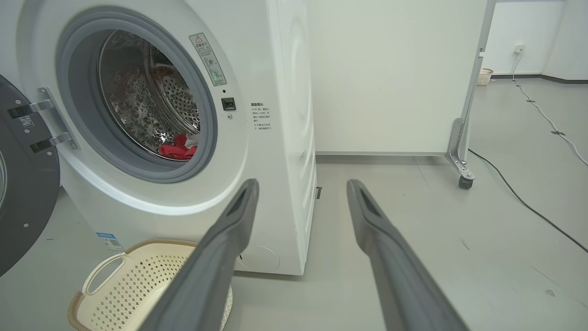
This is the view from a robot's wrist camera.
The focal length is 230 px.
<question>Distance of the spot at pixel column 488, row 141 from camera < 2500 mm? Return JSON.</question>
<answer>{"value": true}</answer>
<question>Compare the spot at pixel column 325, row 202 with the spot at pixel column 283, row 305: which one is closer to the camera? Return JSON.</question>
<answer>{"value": "spot at pixel column 283, row 305"}</answer>
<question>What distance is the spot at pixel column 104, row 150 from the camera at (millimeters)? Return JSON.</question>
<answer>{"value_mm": 481}</answer>
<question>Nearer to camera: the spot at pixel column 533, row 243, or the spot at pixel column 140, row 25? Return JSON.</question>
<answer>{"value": "spot at pixel column 140, row 25"}</answer>
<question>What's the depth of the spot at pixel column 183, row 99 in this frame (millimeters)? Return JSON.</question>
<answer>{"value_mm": 803}</answer>
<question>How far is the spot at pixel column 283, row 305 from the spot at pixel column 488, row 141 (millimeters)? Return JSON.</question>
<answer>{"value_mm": 1323}</answer>
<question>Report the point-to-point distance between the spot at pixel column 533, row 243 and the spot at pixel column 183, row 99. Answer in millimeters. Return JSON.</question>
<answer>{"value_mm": 1184}</answer>
